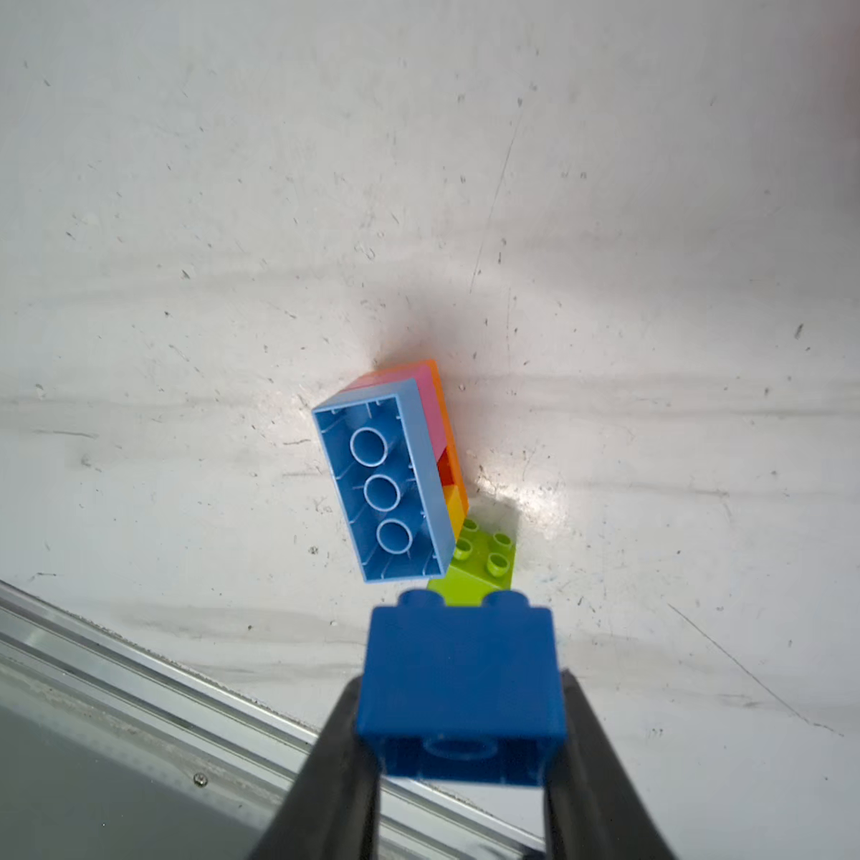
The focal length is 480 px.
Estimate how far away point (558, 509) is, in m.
0.212
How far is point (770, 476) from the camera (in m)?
0.189
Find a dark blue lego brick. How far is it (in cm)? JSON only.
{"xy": [460, 700], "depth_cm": 7.4}
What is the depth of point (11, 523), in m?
0.282
